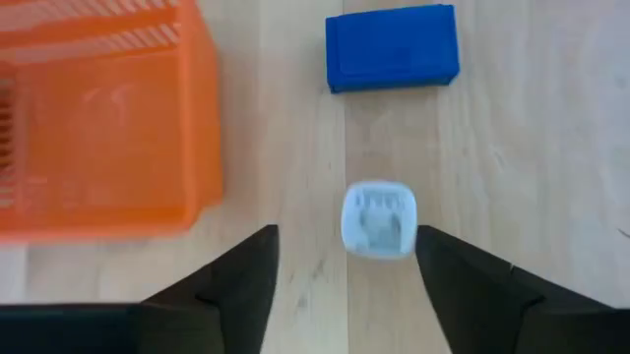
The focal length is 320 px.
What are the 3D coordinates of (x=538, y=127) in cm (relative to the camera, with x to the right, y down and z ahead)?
(10.6, -2.6, 15.1)

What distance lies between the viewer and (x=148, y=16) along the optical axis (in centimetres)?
15.7

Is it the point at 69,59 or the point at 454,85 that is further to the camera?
the point at 69,59

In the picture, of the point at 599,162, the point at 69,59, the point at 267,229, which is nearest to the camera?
the point at 267,229

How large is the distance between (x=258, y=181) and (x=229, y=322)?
0.109 metres

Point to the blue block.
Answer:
[391,48]

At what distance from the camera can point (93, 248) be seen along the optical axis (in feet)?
0.586

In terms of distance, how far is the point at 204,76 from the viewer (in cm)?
14.8

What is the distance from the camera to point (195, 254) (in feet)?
0.559

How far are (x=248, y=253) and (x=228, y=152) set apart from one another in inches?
3.95

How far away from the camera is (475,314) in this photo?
0.241 feet

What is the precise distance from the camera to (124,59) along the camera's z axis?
7.14 inches

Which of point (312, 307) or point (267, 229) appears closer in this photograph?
point (267, 229)

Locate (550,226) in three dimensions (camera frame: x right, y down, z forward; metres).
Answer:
(0.109, 0.021, 0.148)

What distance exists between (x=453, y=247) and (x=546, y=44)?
0.131m

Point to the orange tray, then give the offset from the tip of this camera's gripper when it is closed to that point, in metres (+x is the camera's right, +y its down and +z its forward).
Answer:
(98, 117), offset (-0.135, -0.055, 0.071)

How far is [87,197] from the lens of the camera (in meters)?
0.179

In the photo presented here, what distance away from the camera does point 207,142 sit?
0.478 ft

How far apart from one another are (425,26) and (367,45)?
2.8cm
